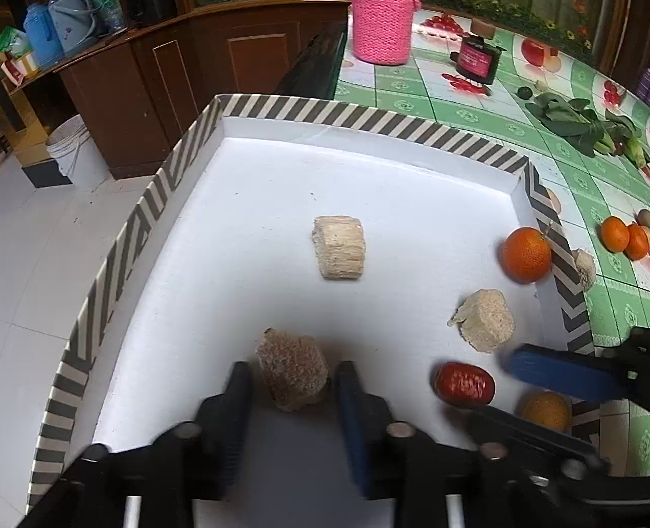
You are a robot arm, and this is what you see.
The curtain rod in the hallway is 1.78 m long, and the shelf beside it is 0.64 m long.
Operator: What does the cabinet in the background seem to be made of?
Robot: Dark brown wood
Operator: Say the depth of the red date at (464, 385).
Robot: 4.5 in.
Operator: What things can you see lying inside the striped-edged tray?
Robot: I can see pale and brownish dried chunks, an orange fruit, a wrinkled red date and a round brown item partly hidden by a gripper.
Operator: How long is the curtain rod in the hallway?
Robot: The curtain rod in the hallway is 1.78 m long.
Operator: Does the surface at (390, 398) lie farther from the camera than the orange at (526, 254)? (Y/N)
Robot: N.
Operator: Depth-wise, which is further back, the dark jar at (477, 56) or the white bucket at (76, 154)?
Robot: The white bucket.
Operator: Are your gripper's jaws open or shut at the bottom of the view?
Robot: My gripper's jaws are open, with a gap between them.
